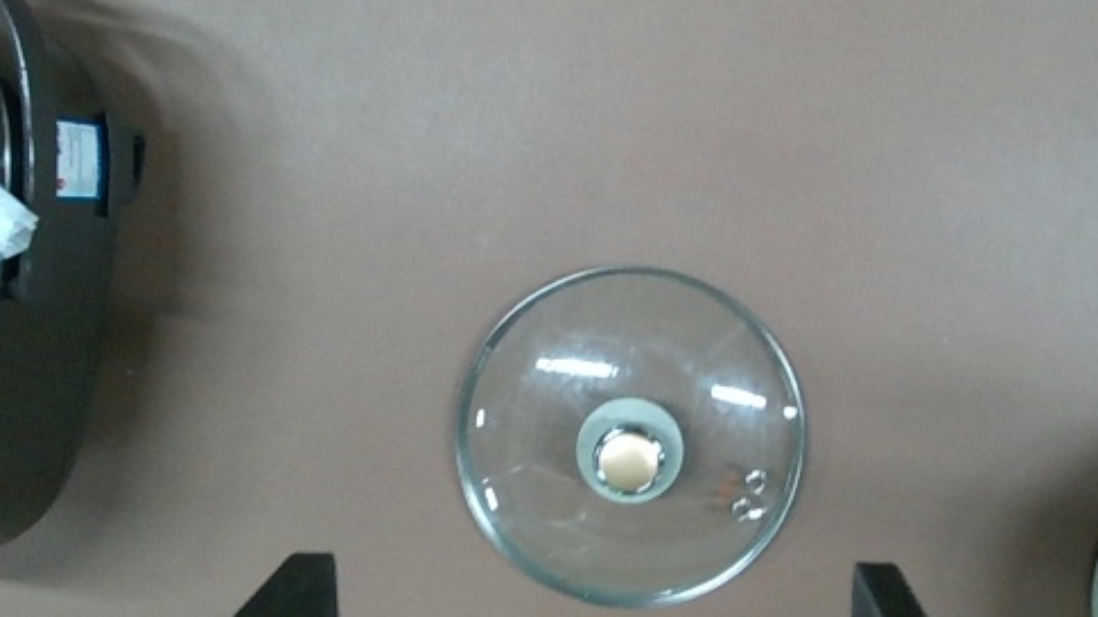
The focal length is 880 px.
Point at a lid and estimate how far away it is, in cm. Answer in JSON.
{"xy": [631, 437], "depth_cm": 55.1}
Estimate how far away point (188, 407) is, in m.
0.612
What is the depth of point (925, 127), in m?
0.596
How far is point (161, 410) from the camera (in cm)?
61.3
